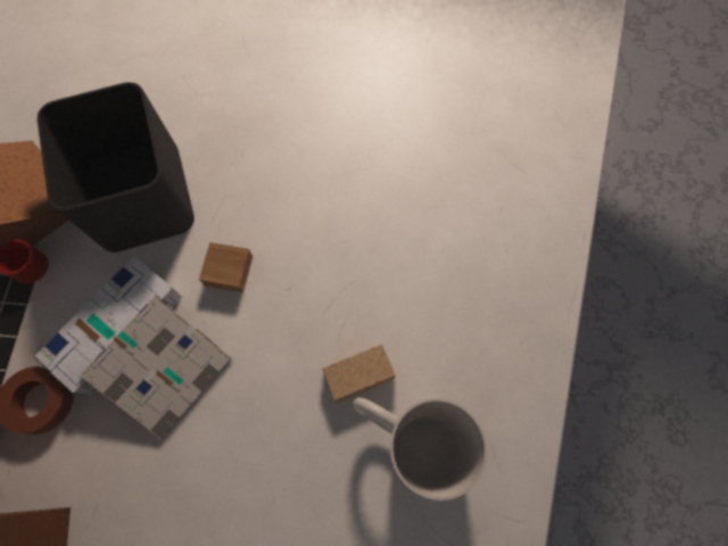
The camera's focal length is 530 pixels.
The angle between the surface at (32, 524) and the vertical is 0 degrees.
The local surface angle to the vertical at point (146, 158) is 90 degrees.
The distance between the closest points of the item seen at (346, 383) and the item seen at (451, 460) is 0.015 m.
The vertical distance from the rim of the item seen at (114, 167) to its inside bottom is 0.093 m.
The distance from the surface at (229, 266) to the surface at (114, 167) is 0.182 m.
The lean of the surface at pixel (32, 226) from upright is 0 degrees.
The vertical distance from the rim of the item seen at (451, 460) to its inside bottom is 0.084 m.
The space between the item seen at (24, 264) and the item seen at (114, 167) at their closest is 0.052 m.
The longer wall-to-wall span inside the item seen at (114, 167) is 0.110 m.
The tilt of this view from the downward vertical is 20 degrees.
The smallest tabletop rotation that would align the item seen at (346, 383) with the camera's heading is 68 degrees.
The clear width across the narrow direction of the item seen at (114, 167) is 0.091 m.
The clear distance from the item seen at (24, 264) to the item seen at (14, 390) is 0.089 m.
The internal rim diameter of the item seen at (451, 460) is 0.067 m.
